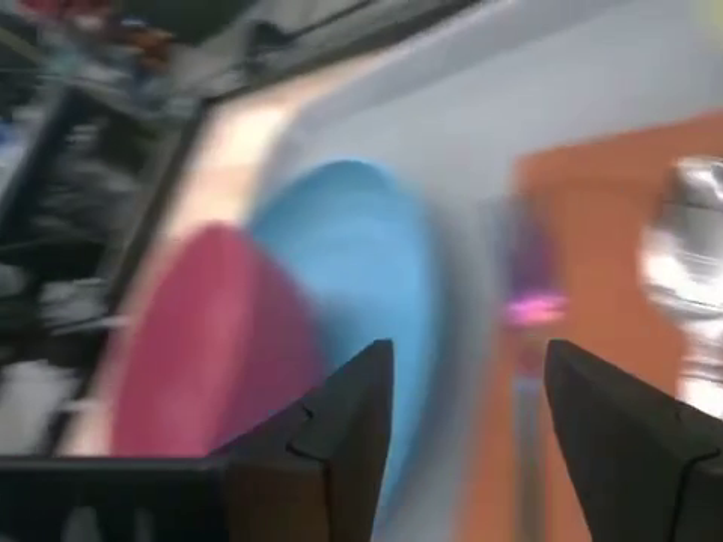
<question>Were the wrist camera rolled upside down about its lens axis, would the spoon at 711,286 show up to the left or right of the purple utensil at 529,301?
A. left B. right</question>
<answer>A.</answer>
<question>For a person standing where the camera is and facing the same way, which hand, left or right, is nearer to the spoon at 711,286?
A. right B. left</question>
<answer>A.</answer>
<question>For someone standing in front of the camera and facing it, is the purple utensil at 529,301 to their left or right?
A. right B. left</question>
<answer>B.</answer>
